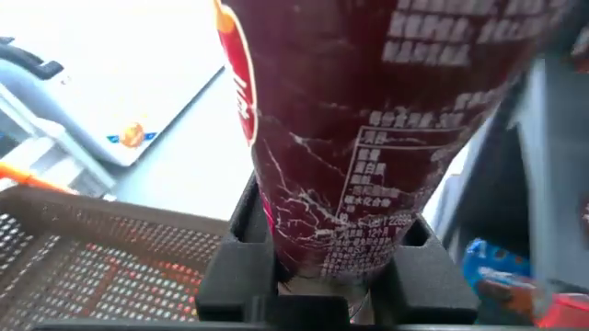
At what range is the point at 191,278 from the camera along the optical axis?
1.237 feet

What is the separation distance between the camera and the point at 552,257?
211 millimetres

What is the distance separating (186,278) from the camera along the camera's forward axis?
0.379m

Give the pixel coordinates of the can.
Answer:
[358, 138]

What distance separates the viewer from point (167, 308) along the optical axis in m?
0.358

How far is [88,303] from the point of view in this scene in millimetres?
380
